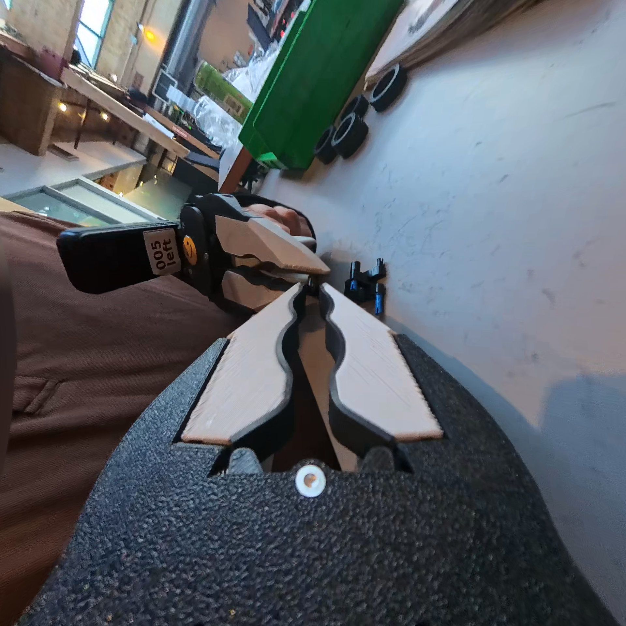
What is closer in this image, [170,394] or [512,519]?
[512,519]

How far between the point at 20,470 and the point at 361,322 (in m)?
0.23

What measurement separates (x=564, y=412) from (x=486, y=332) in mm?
43

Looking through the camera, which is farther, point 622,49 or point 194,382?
point 622,49

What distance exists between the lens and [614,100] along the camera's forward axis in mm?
123

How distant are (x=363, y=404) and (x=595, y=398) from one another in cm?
8.8

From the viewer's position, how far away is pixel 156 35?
488.6cm

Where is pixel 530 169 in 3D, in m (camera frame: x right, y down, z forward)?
(0.118, -0.077, 0.142)

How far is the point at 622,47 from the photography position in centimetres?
12.8

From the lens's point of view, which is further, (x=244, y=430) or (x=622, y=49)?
(x=622, y=49)

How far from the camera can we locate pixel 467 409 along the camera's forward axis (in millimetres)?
71

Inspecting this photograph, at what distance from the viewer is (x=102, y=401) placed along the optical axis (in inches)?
7.94

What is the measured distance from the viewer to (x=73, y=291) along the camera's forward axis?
24.5 cm

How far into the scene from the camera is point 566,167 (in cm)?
12.8

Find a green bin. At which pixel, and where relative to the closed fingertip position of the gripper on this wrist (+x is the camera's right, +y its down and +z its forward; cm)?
(305,84), offset (-1.1, -31.1, 22.1)

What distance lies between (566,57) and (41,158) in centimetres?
619.8

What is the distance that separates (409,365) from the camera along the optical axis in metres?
0.08

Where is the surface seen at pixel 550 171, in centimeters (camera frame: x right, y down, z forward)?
(12.1, -7.2, 13.4)
